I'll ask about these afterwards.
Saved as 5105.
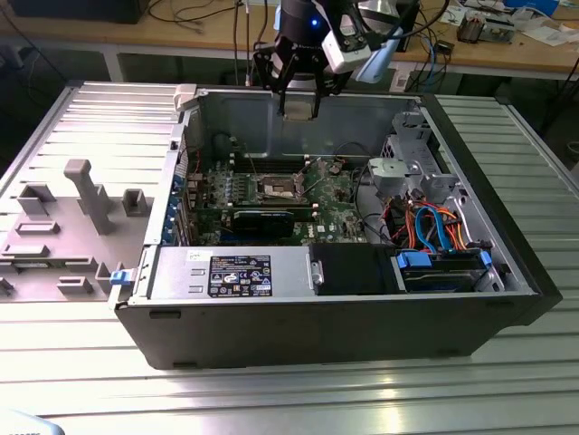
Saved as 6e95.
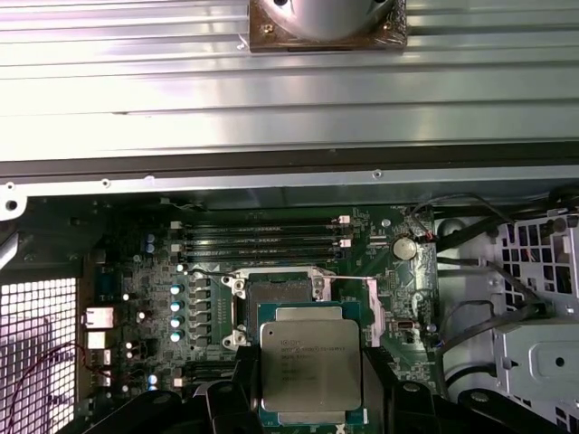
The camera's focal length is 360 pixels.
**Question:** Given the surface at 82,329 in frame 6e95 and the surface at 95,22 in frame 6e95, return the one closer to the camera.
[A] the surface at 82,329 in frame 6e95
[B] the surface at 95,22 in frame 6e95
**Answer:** [A]

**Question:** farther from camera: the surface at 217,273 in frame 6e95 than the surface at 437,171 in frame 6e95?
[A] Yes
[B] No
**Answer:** [A]

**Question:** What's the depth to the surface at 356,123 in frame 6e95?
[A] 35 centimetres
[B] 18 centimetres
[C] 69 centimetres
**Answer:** [A]

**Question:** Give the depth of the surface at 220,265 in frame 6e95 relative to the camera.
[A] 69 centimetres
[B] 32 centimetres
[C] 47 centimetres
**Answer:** [B]

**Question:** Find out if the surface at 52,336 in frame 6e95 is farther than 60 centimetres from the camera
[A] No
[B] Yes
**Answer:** [A]

